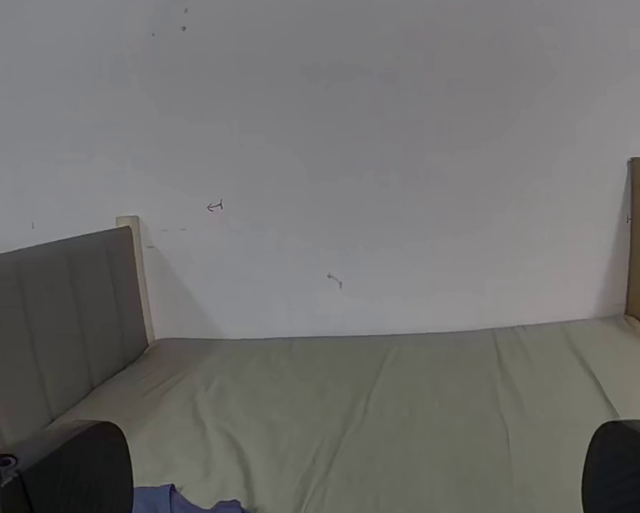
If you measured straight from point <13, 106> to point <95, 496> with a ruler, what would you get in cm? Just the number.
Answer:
162.0
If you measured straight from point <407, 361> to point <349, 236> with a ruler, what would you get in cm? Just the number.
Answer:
37.6
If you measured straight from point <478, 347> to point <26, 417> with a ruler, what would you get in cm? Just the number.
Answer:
104.3
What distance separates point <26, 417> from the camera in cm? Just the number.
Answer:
63.5
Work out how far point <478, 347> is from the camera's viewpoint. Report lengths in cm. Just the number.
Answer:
98.1
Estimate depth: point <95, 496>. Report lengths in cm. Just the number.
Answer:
7.0
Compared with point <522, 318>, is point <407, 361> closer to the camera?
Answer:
Yep
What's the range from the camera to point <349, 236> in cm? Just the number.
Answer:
111.5
